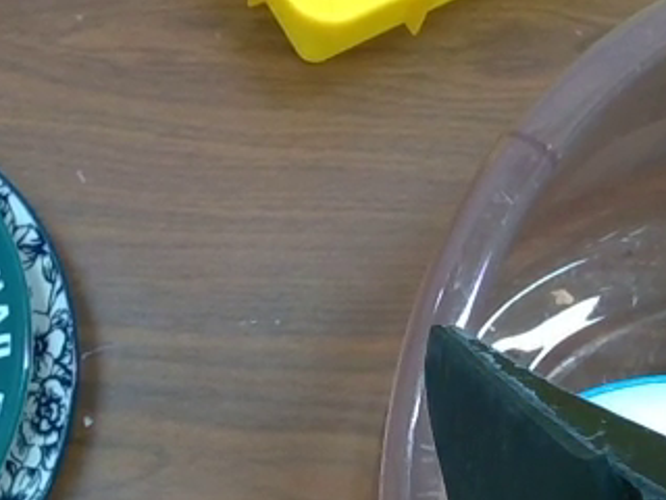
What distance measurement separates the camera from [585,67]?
0.672 feet

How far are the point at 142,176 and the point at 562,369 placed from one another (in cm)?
19.4

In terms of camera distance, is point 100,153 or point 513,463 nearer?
point 513,463

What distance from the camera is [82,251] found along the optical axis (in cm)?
33.1

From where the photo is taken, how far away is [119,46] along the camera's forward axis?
1.176 ft

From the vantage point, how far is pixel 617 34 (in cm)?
20.9

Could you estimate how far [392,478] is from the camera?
0.173m

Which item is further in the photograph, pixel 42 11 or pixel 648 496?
pixel 42 11

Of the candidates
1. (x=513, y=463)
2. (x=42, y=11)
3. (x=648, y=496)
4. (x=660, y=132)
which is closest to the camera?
(x=648, y=496)

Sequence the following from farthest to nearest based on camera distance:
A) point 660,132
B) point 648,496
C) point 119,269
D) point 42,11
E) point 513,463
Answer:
point 42,11 > point 119,269 > point 660,132 > point 513,463 > point 648,496

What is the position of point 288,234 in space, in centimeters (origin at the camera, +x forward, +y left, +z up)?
(34.7, 2.0, 0.7)

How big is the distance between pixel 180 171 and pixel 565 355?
179 mm

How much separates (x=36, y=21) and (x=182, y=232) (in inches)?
4.80

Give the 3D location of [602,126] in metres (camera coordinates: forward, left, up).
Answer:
(0.218, -0.069, 0.032)

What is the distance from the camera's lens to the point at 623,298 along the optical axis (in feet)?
1.185

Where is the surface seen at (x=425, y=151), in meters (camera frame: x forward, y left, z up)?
(0.368, -0.040, 0.044)

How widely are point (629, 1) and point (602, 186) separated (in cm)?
13.2

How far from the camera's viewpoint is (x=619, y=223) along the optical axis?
0.362 m

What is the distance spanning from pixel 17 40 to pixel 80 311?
0.130m

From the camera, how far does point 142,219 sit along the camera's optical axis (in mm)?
338

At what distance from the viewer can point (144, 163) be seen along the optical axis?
34.5 centimetres

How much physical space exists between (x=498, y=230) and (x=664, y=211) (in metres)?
0.205

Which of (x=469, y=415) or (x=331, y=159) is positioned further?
(x=331, y=159)
